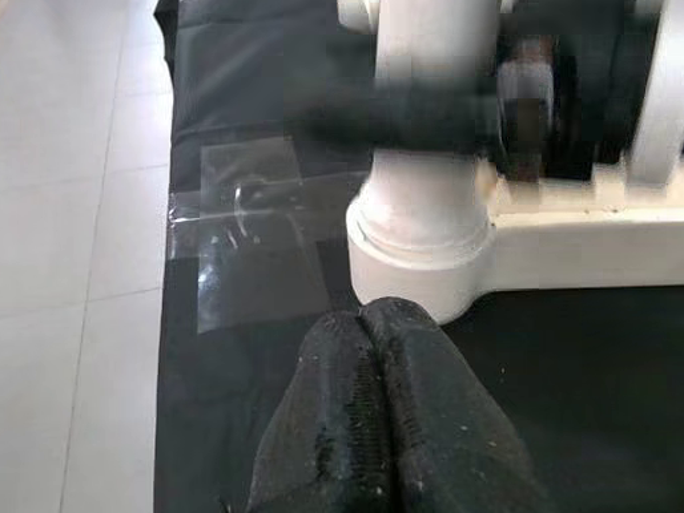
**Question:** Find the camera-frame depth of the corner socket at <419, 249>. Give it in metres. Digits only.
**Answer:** 0.205

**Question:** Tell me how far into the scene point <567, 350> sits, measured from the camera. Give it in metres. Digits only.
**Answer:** 0.223

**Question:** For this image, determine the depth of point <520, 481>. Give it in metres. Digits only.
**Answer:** 0.058

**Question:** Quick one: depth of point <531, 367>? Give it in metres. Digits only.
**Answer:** 0.218

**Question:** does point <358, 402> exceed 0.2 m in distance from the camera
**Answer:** nope

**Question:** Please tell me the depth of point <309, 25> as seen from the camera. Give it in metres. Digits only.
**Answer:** 0.473

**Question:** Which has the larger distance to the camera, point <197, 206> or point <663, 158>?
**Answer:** point <197, 206>

